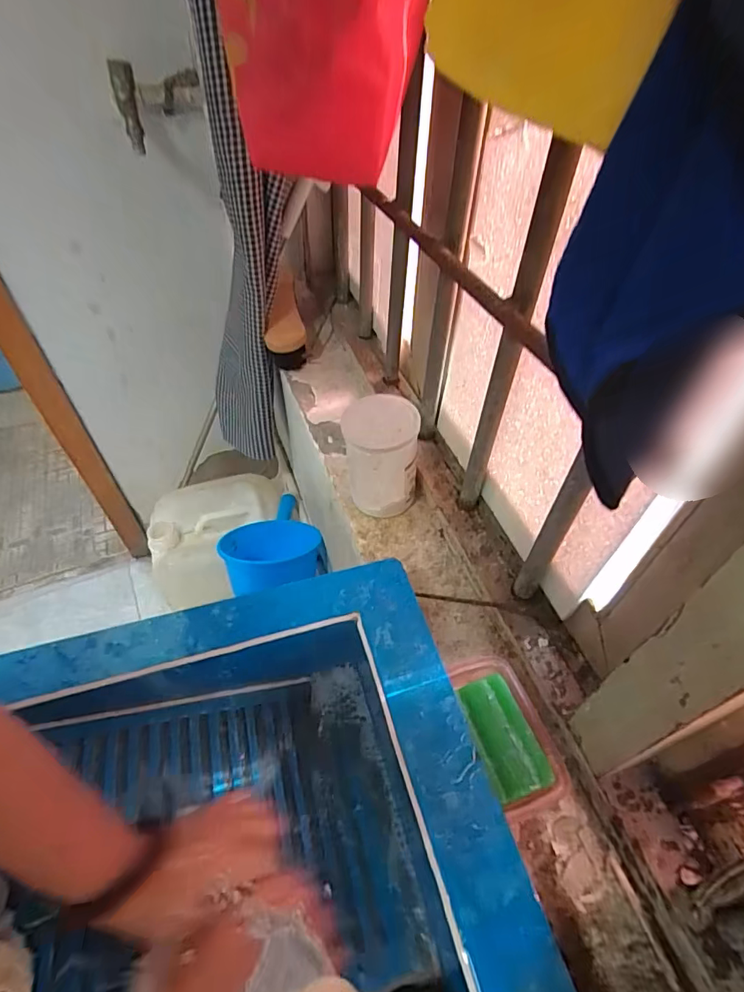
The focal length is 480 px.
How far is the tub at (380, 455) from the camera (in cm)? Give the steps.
Endpoints: (380, 393), (380, 518)
Physical span ≈ 15.2 cm
Span in pixels = 518 − 393 = 125 px
Depth = focal length × physical span ÷ span in pixels = 480 × 15.2 ÷ 125 = 58.4 cm
